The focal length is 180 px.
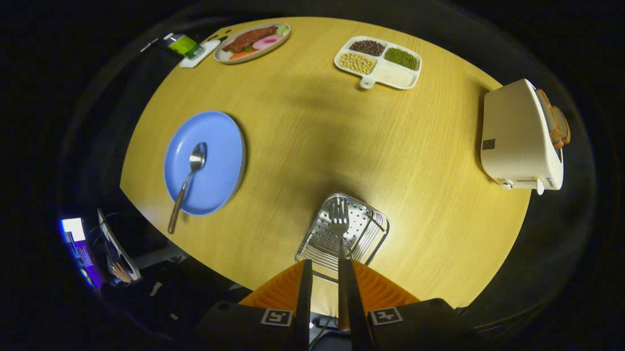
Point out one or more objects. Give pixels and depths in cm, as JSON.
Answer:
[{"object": "plate", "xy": [217, 158], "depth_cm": 30.4}]

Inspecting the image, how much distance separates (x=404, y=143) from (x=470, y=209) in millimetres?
178

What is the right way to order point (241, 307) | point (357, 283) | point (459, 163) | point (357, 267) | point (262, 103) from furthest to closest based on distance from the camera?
1. point (262, 103)
2. point (459, 163)
3. point (357, 267)
4. point (357, 283)
5. point (241, 307)

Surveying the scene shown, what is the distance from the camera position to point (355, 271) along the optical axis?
0.367 ft

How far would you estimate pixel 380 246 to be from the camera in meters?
0.24

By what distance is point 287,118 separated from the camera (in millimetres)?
297

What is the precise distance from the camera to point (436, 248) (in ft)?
0.74

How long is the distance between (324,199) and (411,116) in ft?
0.70

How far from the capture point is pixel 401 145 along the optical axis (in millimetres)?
258

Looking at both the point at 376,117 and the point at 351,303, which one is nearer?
the point at 351,303

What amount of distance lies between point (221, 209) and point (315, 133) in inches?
8.72

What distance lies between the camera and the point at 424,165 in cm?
24.7

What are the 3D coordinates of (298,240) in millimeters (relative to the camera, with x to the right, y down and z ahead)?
(-23, 116, 268)

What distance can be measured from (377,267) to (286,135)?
0.28 metres

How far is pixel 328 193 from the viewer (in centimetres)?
27.0

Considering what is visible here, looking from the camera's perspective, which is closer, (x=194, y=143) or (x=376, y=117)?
(x=376, y=117)

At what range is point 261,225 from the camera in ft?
0.92

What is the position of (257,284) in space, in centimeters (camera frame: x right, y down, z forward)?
(-10.8, 22.4, 26.8)
